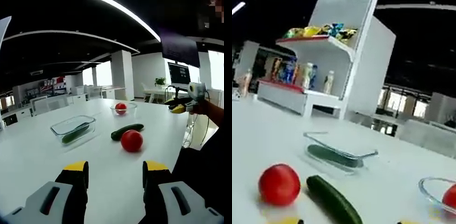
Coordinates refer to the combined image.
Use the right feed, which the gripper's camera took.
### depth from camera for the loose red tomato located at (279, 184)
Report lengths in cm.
Roughly 26.4 centimetres from the viewpoint.

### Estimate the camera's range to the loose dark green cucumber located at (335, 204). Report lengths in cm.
27.8 centimetres, roughly.

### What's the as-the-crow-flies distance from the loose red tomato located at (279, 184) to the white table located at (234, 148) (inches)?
Best guess: 10.1 inches.

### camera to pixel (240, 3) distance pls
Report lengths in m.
Around 3.735 metres.

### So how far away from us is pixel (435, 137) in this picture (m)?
1.189 metres or so.

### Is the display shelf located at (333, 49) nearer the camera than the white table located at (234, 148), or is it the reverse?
The white table is closer.

